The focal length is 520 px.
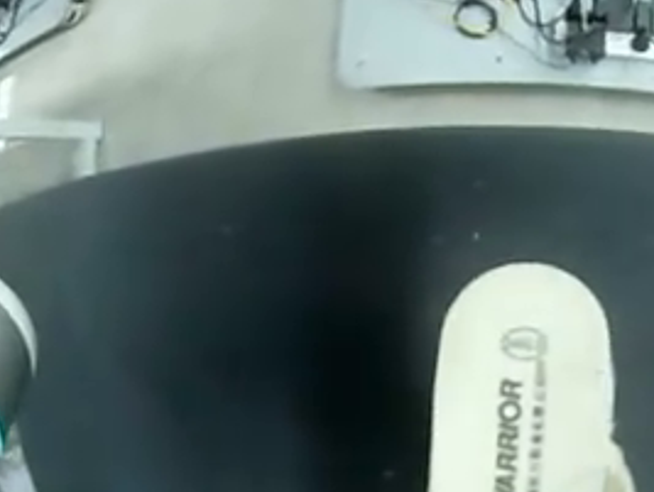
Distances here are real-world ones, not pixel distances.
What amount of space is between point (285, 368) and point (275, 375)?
0.036ft

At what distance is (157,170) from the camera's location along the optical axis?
0.416 metres

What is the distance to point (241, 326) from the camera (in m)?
0.391

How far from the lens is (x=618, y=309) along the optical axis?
0.284 m

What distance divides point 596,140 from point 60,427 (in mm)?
579

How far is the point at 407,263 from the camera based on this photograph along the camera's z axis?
13.24 inches

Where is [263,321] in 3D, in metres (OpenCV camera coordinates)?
(-0.048, 0.054, 0.383)

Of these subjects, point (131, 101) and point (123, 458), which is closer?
point (123, 458)

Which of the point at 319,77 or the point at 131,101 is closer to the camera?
the point at 319,77

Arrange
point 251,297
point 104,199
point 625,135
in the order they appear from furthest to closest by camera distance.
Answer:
point 104,199
point 251,297
point 625,135

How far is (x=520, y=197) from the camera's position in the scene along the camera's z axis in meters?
0.306

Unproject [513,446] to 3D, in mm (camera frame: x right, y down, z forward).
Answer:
(67, 74, 171)

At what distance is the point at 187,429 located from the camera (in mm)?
424

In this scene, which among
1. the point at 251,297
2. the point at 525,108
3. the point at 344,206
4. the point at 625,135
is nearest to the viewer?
the point at 625,135

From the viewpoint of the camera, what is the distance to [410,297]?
337 mm

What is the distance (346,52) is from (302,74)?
14.5 cm

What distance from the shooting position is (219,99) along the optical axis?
124.0cm

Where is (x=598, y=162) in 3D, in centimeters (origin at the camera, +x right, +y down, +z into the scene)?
(16.2, -5.8, 28.6)

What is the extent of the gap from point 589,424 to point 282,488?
29.6 cm

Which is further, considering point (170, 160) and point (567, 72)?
point (567, 72)

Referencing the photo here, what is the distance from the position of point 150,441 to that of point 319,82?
2.908 feet

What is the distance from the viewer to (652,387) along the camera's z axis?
27.6 cm

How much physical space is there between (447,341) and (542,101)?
0.919 m
